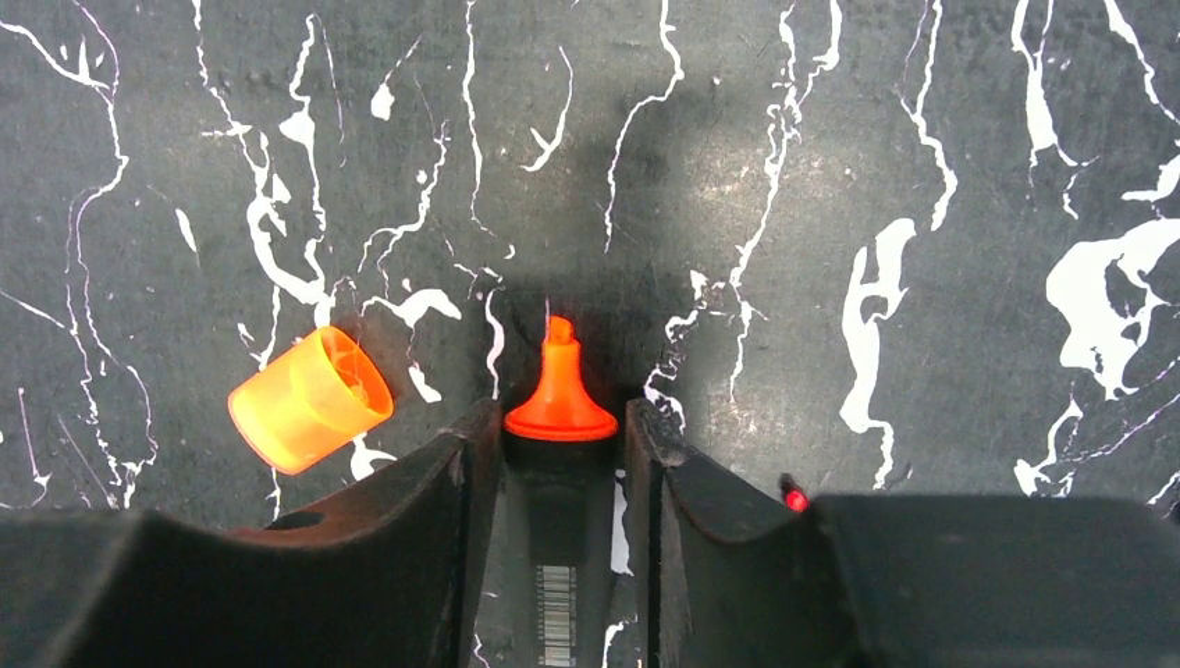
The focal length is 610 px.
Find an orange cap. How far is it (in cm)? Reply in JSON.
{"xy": [313, 400], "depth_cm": 14.0}
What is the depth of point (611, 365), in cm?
15.0
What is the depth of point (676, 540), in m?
0.067
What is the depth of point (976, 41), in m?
0.128
